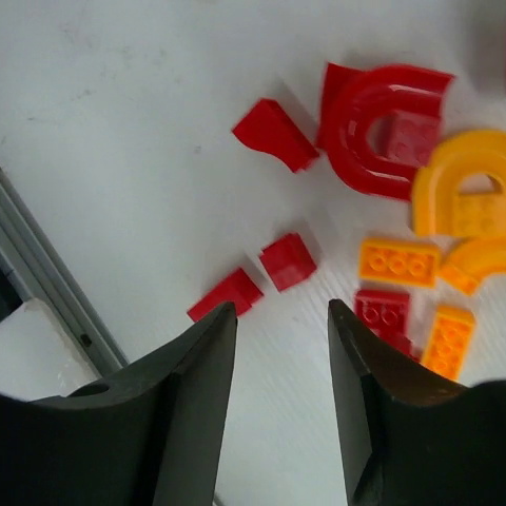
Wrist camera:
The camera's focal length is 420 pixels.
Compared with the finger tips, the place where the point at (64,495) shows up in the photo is lower.
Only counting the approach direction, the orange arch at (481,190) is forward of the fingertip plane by 0.039 metres.
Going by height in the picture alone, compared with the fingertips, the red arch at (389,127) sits higher.
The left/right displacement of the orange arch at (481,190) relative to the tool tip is 0.076 metres right.
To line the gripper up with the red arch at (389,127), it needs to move 0.039 metres right.
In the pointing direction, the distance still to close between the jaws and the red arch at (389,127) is 0.049 metres.
